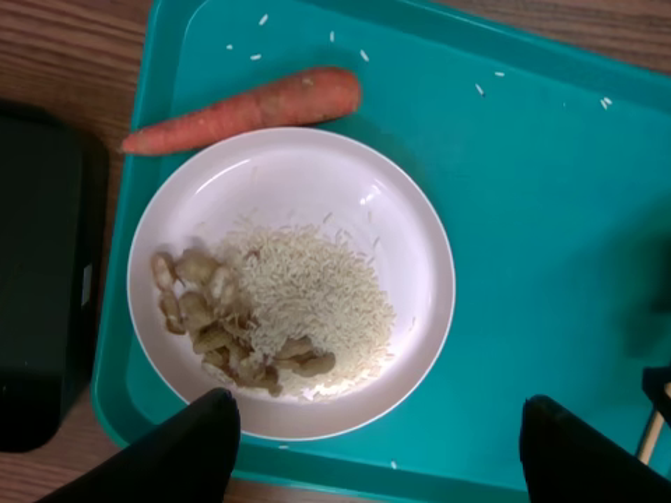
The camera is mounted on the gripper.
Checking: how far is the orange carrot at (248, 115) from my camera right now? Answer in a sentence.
The estimated depth of the orange carrot at (248, 115) from the camera is 23.9cm.
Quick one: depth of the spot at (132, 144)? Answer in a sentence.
The picture puts the spot at (132, 144) at a depth of 24.2cm.
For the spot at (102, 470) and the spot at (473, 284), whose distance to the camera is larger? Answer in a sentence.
Checking the spot at (102, 470) against the spot at (473, 284), the farther from the camera turns out to be the spot at (473, 284).
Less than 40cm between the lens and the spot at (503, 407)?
Yes.
